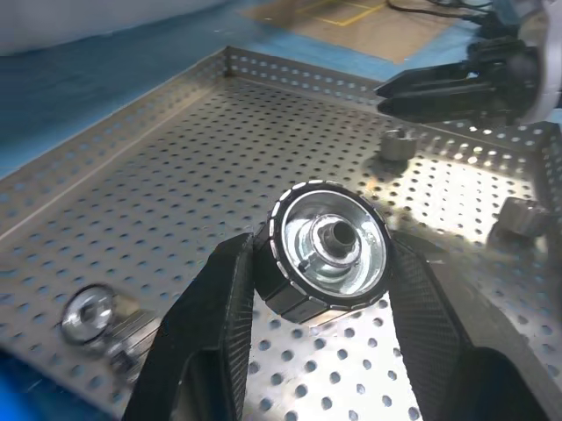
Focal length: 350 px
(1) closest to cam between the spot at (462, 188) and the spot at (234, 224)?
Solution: The spot at (234, 224)
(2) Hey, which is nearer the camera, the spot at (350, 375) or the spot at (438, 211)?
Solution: The spot at (350, 375)
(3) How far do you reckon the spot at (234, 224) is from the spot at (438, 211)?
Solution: 18.5 centimetres
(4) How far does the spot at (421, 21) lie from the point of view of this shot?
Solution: 75.1 centimetres
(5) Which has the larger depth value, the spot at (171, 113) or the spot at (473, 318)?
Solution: The spot at (171, 113)
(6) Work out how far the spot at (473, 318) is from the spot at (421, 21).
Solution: 86.3 centimetres
